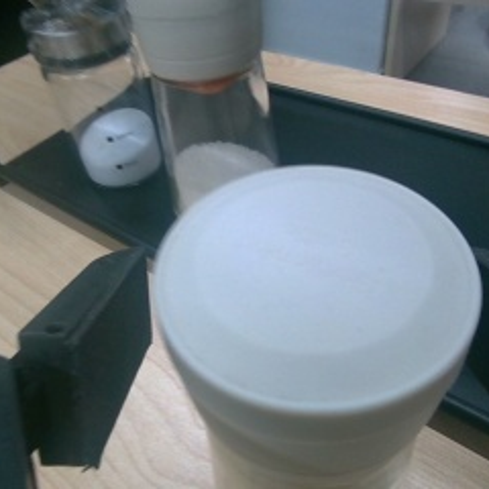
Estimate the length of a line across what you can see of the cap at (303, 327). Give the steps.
Actual size ~ 5.0 cm
Opposite edges: (159, 327), (475, 327)
Apparent size = 475 - 159 = 316 px
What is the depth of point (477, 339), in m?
0.087
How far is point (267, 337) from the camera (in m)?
0.070
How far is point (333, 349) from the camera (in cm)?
6.8
